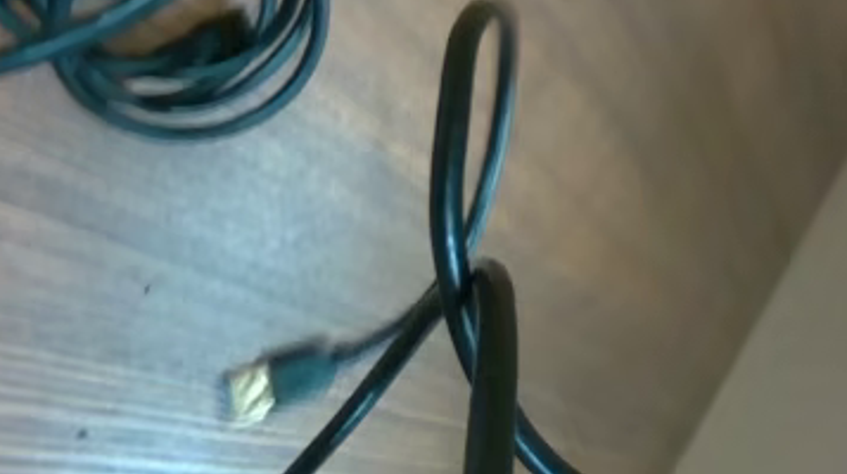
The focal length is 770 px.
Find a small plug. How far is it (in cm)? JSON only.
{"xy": [293, 373], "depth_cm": 38.3}
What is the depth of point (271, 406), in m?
0.38
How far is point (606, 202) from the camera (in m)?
0.54
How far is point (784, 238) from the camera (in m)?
0.84
